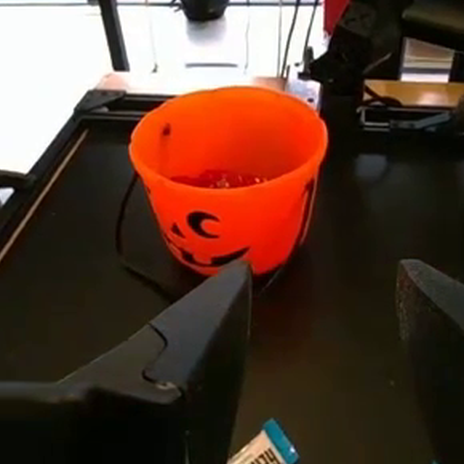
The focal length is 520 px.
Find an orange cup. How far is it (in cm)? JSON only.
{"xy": [244, 130], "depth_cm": 55.0}
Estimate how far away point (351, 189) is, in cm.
61.4
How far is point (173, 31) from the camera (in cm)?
310.0
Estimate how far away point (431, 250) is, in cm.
53.7
